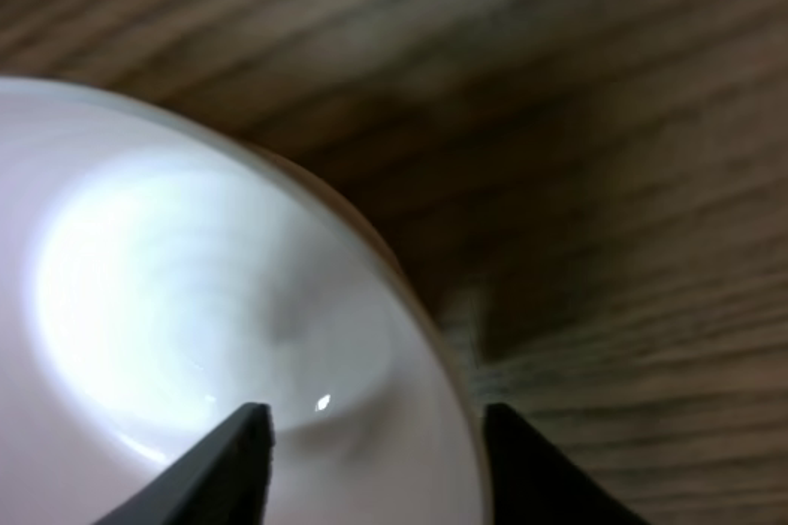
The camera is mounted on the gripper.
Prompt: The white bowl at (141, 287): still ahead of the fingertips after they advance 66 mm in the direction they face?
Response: no

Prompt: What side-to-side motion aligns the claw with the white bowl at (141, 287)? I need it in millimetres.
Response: 58 left

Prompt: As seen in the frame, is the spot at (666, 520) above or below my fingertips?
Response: below

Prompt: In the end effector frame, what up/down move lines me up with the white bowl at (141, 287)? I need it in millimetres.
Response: 12 up

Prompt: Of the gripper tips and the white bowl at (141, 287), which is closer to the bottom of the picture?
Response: the gripper tips

